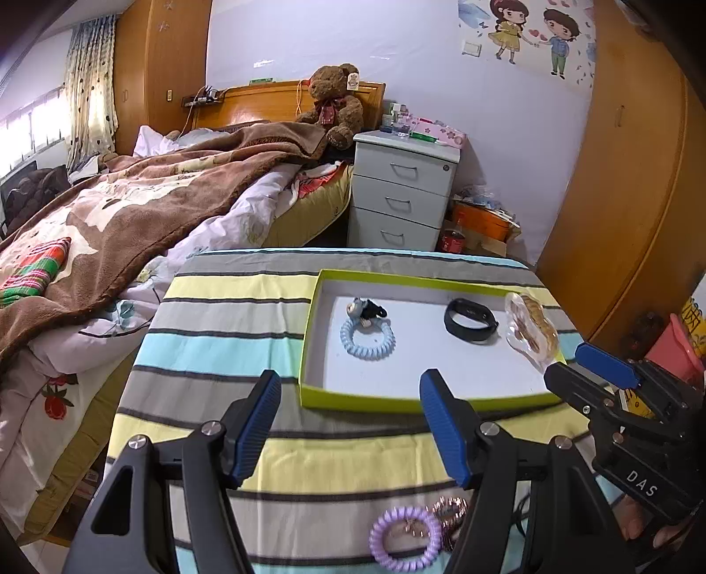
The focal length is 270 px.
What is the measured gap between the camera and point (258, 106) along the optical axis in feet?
4.316

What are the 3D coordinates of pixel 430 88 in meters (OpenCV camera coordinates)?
(0.410, -1.086, 1.005)

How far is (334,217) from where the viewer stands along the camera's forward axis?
102.6 cm

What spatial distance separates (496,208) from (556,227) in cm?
36.3

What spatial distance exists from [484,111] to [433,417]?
1.475 metres

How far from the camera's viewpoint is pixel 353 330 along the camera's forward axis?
0.277 m

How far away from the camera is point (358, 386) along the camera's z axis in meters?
0.232

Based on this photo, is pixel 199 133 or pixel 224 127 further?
pixel 224 127

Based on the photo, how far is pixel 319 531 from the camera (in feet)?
0.456

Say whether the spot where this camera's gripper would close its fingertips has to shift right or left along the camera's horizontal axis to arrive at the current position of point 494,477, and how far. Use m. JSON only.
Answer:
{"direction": "right", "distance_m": 0.039}

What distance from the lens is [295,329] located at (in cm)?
27.4

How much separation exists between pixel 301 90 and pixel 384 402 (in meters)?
1.652

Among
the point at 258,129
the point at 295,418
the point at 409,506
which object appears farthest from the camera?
the point at 258,129

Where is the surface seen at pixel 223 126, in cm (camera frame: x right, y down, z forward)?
(-88.4, -124.4, 146.2)

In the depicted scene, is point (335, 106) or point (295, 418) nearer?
point (295, 418)

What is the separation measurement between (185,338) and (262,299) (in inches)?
3.97

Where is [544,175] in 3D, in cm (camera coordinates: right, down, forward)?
(101.5, -66.9, 102.0)

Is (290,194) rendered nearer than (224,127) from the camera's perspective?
Yes

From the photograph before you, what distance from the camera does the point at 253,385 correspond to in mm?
223

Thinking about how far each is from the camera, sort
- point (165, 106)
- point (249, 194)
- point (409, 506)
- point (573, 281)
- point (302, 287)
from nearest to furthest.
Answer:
point (409, 506) → point (302, 287) → point (249, 194) → point (573, 281) → point (165, 106)

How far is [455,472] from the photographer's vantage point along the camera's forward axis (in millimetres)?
67

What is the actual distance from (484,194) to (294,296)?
3.948 ft

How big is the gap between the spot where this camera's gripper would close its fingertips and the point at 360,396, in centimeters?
7.0

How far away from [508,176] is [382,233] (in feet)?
2.538

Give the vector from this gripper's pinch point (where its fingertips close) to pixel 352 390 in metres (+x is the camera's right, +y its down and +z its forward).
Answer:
(0.003, 0.040, 0.098)

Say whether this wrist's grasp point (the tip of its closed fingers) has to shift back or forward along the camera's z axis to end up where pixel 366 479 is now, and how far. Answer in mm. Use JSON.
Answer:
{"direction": "forward", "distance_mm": 43}

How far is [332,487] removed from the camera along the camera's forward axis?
0.545 feet
